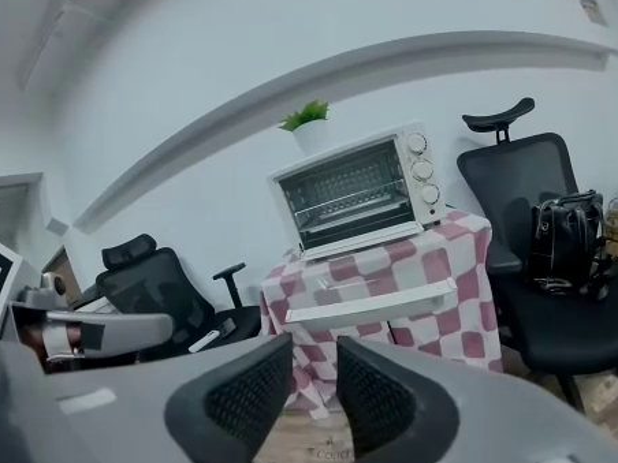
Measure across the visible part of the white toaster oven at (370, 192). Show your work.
Real span ≈ 40.1 cm
Endpoints: (283, 221), (434, 171)
Span in pixels = √((434 - 283)² + (221 - 171)²) = 159 px
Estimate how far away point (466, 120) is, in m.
0.716
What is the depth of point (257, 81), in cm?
78.6
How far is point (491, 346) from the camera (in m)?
0.395
